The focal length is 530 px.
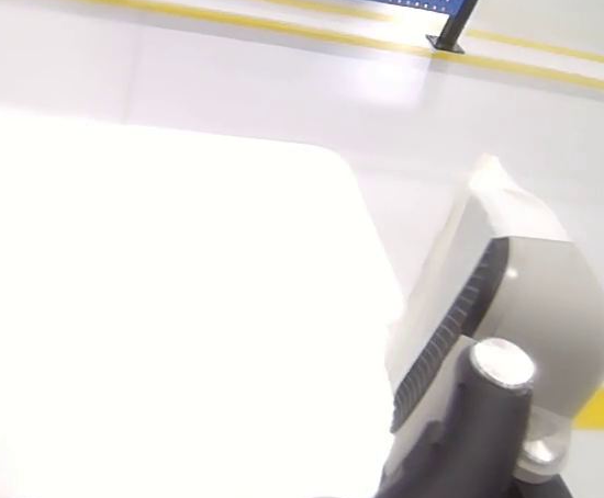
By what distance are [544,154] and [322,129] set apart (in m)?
0.821

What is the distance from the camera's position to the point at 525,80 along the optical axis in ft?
7.746

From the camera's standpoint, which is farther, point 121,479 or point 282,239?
point 282,239

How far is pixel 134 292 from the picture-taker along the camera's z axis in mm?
337

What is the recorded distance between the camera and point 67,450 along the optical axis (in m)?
0.263

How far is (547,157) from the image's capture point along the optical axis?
1.983 m

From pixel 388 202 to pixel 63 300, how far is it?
1.312 metres

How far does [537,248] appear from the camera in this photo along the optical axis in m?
0.097

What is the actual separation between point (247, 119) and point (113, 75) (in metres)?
0.453

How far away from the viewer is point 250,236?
1.318 ft

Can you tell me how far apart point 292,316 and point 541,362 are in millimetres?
275

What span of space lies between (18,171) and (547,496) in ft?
1.284

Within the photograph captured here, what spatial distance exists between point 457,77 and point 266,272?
2.057 metres

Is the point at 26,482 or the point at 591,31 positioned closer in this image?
the point at 26,482

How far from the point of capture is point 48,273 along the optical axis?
325mm

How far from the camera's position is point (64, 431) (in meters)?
0.268

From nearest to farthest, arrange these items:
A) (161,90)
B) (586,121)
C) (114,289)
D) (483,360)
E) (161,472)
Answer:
(483,360) → (161,472) → (114,289) → (161,90) → (586,121)

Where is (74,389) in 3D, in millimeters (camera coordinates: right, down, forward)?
(-127, 79, 284)

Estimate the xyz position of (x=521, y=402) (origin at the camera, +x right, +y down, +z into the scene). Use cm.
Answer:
(3.1, 2.2, 8.6)

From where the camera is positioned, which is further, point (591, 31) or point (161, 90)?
point (591, 31)

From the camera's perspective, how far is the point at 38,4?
1730 millimetres

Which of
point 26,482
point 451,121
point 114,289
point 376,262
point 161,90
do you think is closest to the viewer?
point 26,482

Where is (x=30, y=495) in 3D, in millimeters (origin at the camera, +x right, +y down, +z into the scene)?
(-130, 120, 244)
